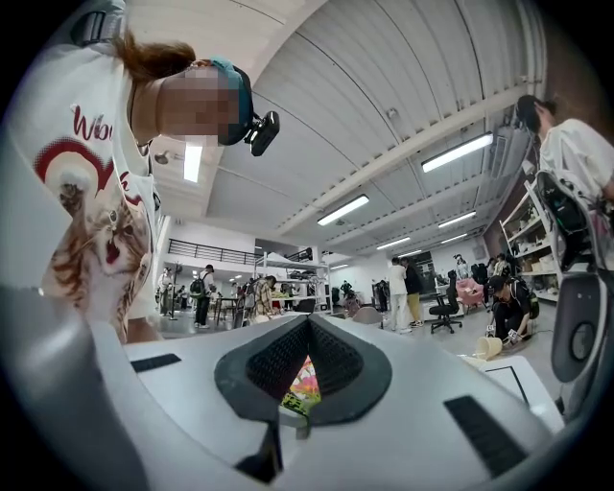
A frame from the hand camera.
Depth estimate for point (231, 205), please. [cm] about 288.1cm
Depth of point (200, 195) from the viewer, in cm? about 241.3cm
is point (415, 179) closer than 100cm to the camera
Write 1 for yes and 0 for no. 0
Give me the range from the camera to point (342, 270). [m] about 5.419m
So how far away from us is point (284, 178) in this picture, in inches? about 92.3in
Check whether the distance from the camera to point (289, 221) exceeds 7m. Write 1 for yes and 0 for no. 0
